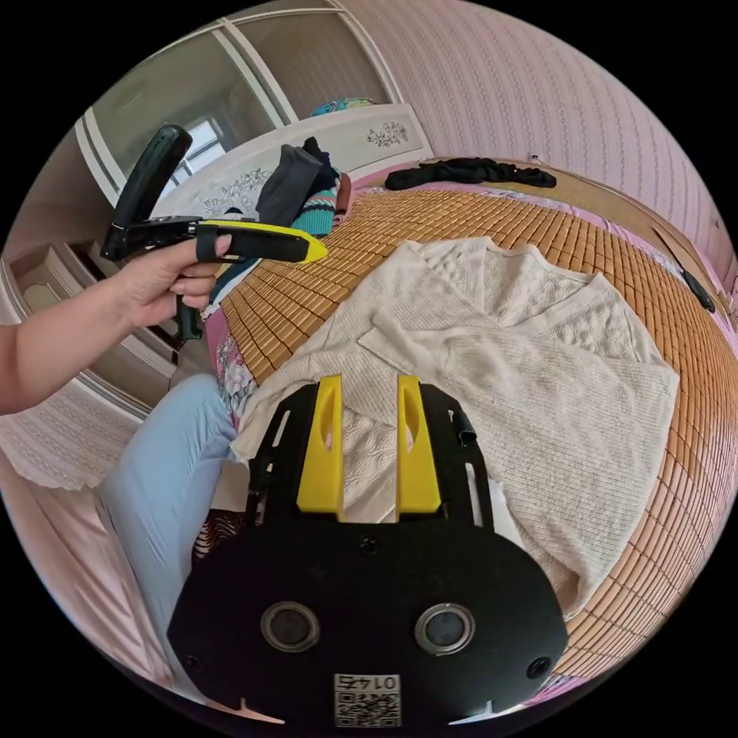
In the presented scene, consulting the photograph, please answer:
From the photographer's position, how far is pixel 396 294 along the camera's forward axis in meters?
0.315

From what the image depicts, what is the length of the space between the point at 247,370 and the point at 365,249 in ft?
1.237

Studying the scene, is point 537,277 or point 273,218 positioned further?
point 273,218

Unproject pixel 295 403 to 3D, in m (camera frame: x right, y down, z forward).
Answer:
(-0.034, 0.012, 0.094)

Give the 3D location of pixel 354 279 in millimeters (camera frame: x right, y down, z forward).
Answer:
(-31, -192, 400)

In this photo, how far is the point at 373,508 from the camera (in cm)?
17.6

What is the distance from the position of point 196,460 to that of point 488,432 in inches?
17.81

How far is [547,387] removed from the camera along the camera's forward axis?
18.0 cm

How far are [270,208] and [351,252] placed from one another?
1.428 feet

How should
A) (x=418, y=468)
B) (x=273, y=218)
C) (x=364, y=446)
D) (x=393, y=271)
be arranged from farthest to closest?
(x=273, y=218) → (x=393, y=271) → (x=364, y=446) → (x=418, y=468)

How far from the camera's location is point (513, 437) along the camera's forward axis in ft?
0.565

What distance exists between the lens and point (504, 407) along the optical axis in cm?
18.8

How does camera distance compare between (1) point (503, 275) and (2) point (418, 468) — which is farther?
(1) point (503, 275)

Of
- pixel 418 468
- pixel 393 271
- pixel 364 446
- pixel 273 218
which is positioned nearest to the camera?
pixel 418 468

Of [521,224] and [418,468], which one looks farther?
[521,224]

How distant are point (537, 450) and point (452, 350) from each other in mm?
141

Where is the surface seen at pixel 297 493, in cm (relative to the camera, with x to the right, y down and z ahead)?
(-2.4, 3.8, 6.0)

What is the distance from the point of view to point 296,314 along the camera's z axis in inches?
15.78

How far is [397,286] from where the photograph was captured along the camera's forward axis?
1.060 feet

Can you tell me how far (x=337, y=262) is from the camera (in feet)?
1.542

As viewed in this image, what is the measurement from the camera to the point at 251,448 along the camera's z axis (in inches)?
10.51

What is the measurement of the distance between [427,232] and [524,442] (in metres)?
0.475

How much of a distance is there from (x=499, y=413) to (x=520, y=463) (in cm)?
5.3
